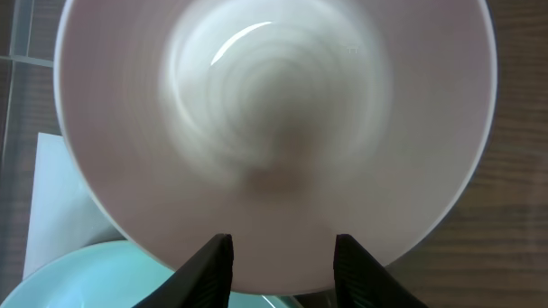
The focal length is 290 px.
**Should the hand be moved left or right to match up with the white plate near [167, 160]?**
Left.

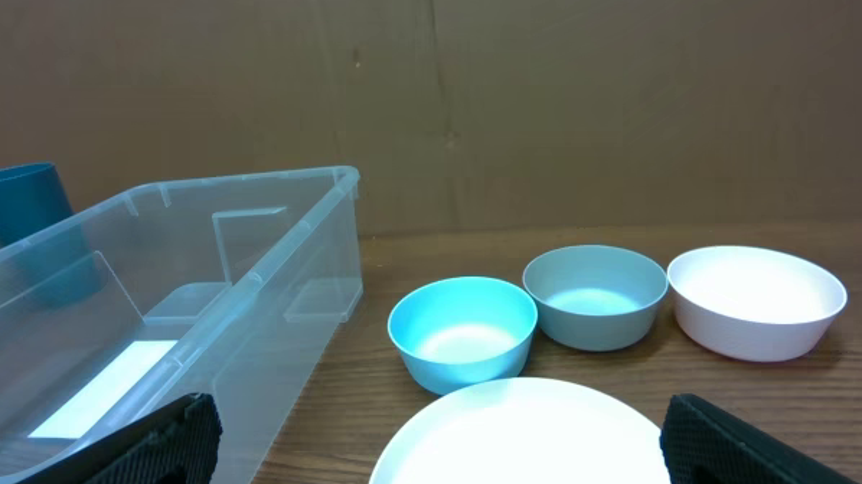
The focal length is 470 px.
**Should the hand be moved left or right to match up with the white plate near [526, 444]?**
Right.

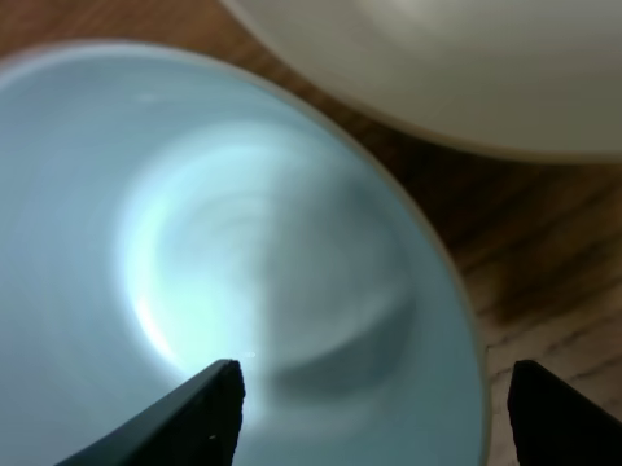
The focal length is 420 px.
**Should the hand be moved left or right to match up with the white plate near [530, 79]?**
Right.

